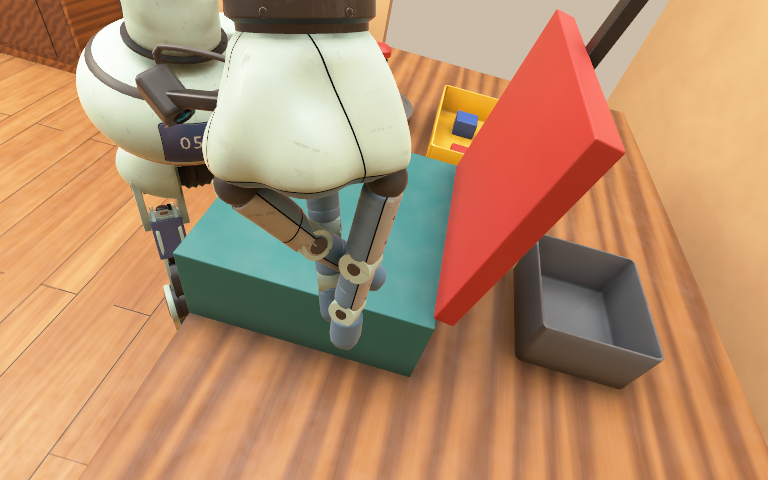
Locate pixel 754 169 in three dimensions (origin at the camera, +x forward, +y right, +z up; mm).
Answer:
(1152, 1035, 197)

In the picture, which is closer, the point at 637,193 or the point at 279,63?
the point at 279,63

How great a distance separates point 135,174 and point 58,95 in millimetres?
1806

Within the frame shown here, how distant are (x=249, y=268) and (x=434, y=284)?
0.699ft

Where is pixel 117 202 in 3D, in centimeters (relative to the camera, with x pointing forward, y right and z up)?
(170.3, -110.1, 15.5)

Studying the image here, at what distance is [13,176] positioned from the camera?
66.69 inches

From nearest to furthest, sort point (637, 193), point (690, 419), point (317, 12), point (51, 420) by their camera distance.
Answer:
point (317, 12) → point (690, 419) → point (637, 193) → point (51, 420)

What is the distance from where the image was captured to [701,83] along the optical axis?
4.883 ft

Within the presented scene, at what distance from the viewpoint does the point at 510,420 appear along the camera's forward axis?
0.520 meters

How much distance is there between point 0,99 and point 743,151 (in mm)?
3055

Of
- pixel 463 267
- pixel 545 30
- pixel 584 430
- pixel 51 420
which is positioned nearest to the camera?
pixel 463 267

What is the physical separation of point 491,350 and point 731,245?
1010 mm

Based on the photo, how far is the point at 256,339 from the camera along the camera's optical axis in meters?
0.530

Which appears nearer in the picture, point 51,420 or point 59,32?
point 51,420

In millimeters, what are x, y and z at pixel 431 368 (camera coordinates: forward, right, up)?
(548, 63, -171)

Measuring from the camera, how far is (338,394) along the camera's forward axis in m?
0.501

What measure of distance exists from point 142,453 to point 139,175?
61.6 cm

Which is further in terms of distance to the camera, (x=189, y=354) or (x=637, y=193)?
(x=637, y=193)

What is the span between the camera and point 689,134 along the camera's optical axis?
4.833 feet

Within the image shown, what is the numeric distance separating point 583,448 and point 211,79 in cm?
79.6

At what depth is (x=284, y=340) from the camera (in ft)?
1.752

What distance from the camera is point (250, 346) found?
52.2 centimetres

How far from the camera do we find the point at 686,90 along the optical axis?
1.564 metres
